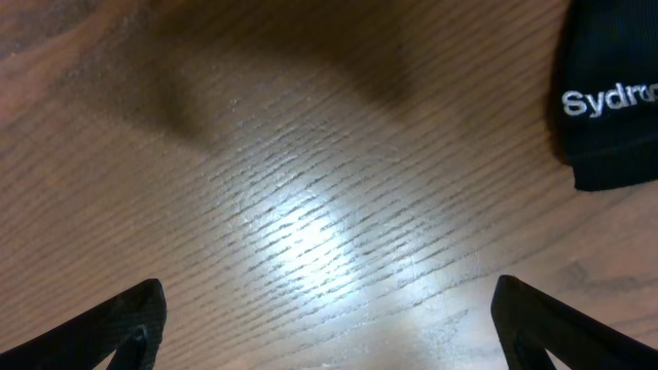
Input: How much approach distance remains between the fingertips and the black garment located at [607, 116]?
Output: 2.0 inches
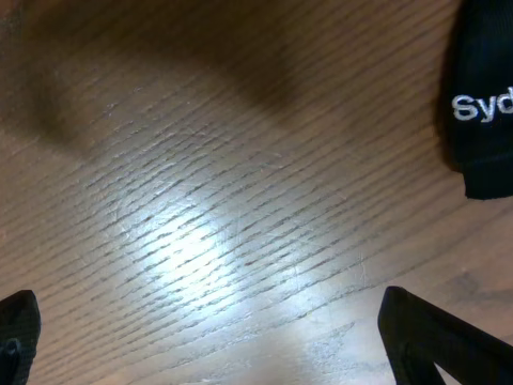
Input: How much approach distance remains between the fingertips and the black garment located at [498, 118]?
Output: 2.0 inches
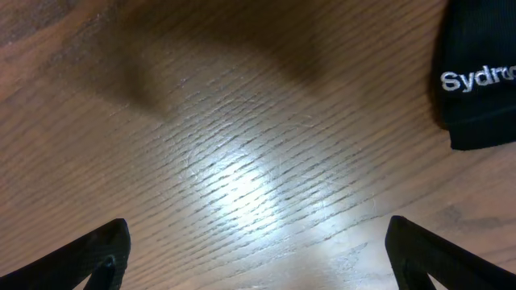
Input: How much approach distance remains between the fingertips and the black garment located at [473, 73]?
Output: 2.0 inches
